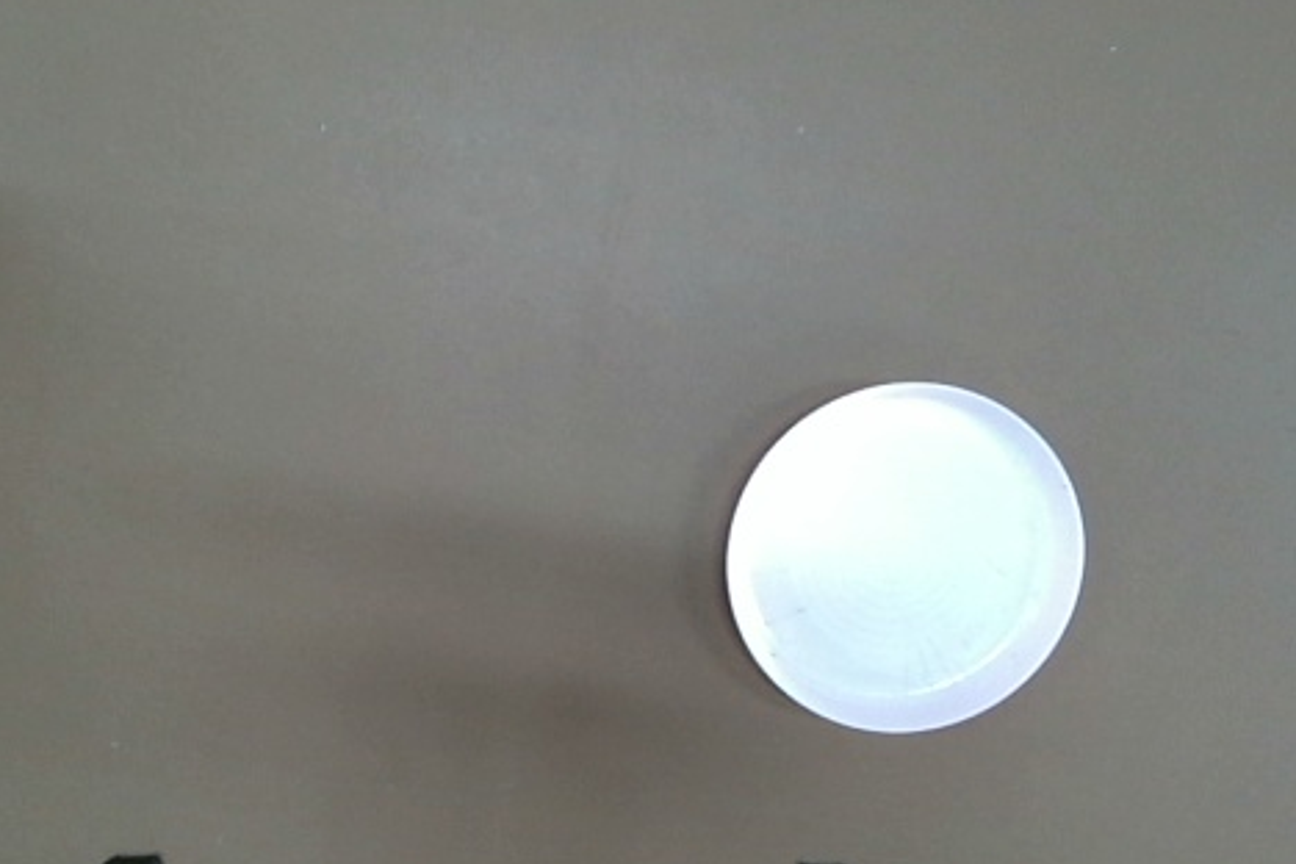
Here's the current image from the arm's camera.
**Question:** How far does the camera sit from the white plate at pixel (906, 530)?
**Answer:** Approximately 56.6 cm

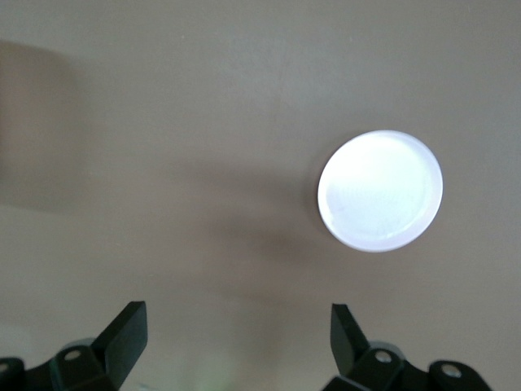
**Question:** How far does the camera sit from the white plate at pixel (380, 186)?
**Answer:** Approximately 48.6 cm

